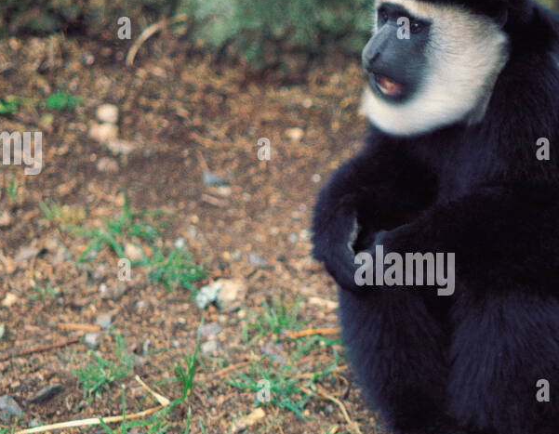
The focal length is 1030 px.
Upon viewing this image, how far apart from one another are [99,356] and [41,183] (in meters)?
0.81

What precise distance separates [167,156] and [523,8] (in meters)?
1.54

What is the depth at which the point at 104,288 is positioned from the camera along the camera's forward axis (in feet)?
10.7

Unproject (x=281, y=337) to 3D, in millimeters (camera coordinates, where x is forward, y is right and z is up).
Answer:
(3107, 5, -363)

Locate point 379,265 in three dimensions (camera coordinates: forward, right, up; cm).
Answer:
(263, 26, -12)

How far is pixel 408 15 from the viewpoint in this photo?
270 cm

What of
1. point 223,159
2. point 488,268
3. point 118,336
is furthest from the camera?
point 223,159

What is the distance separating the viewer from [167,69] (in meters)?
3.92

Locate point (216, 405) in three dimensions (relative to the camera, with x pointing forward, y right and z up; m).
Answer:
(2.83, -0.17, -0.52)

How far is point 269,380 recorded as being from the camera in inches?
114

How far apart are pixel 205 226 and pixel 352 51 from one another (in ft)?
3.26

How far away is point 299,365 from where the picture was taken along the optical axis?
118 inches

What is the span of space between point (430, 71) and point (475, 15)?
0.18m

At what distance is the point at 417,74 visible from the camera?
8.84ft

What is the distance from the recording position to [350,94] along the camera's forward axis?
3985 millimetres

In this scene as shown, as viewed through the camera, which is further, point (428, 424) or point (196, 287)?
point (196, 287)

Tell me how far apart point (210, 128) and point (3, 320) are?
108 cm

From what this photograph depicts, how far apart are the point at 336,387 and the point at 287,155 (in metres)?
1.09

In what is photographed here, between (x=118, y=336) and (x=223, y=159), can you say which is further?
(x=223, y=159)

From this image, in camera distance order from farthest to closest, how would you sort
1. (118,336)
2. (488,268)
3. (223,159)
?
(223,159) → (118,336) → (488,268)

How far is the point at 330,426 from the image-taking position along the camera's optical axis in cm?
281

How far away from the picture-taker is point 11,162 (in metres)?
3.59

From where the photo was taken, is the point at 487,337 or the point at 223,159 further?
the point at 223,159
